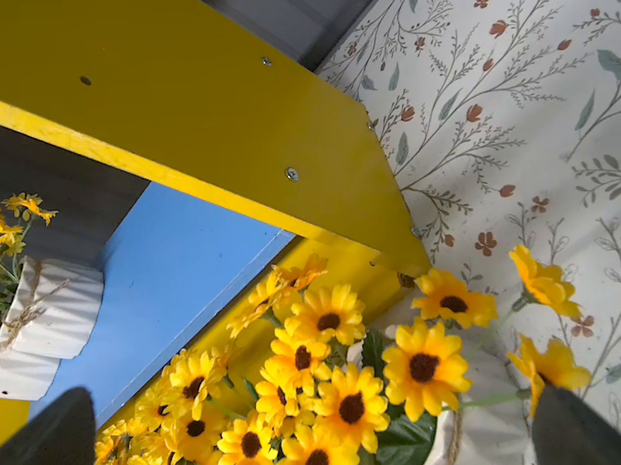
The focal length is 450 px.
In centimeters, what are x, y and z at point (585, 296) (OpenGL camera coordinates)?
(16.5, -3.4, -27.5)

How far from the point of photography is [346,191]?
340 millimetres

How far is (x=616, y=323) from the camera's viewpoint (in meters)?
0.26

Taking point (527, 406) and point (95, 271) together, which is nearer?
point (527, 406)

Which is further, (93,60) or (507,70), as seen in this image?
(507,70)

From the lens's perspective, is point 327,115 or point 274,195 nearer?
point 274,195

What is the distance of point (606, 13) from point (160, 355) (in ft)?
1.33

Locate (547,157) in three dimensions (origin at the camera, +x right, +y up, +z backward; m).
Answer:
(0.166, 0.050, -0.308)

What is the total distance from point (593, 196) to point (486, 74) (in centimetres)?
13.6

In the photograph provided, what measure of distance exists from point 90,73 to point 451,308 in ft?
0.69

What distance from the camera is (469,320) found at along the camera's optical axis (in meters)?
0.21

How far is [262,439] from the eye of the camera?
27.8cm

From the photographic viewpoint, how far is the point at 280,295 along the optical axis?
0.23 m

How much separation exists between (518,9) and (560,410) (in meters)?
0.35

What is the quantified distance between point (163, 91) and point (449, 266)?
237 millimetres

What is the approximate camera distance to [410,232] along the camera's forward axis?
376 mm

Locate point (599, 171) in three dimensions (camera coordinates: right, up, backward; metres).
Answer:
(0.184, 0.037, -0.280)

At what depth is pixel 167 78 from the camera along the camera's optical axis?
0.885 ft

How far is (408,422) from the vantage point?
0.26 m

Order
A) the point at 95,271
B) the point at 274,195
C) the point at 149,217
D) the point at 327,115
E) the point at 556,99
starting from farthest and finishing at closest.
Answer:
the point at 95,271 → the point at 149,217 → the point at 327,115 → the point at 556,99 → the point at 274,195

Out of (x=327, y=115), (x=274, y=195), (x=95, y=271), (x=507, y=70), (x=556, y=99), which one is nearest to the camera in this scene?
(x=274, y=195)

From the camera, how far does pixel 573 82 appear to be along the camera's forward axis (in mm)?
303

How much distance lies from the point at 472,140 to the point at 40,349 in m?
0.48
